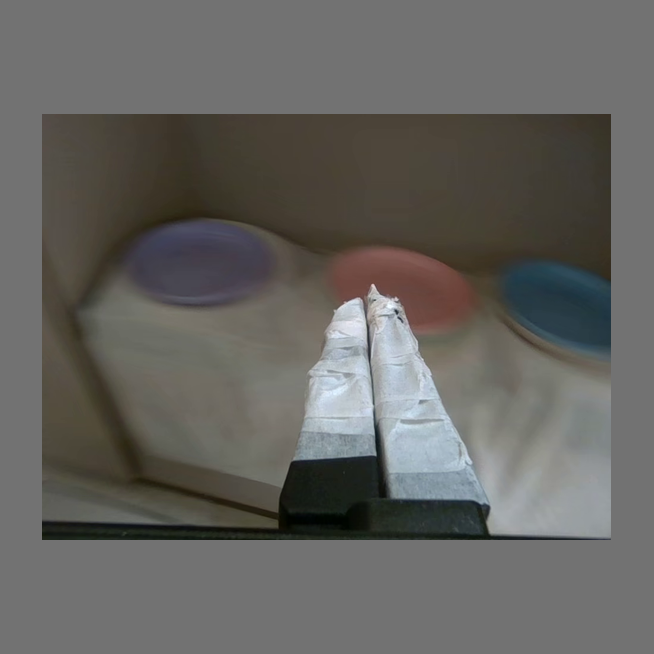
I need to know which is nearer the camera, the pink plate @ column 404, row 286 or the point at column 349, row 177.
The nearer one is the pink plate @ column 404, row 286.
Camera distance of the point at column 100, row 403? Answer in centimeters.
58.6 centimeters from the camera.
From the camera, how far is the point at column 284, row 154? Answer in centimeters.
Looks like 64.5 centimeters.
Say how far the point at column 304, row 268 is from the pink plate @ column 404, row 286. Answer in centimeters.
Around 15.0 centimeters.
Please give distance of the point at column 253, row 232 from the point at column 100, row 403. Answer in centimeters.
I get 35.2 centimeters.
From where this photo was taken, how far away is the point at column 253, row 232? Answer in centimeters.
Maybe 62.0 centimeters.
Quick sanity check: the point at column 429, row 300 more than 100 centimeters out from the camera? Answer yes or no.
no
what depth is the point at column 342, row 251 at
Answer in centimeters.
I'd estimate 67.4 centimeters.
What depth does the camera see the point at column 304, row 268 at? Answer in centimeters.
About 57.6 centimeters from the camera.
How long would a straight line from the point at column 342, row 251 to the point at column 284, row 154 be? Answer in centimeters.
About 18.7 centimeters apart.
